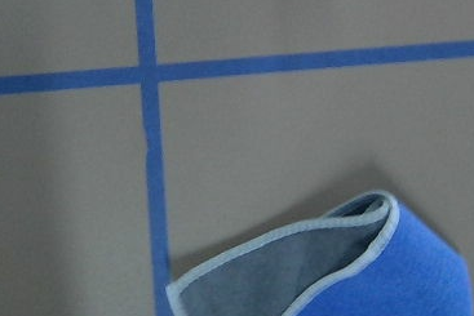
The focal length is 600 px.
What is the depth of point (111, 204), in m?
0.340
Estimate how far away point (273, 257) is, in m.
0.341
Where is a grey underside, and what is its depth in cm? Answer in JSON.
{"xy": [235, 301], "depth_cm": 34.2}
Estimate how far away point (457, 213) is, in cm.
36.1
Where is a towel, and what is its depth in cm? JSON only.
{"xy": [344, 303], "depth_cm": 34.0}
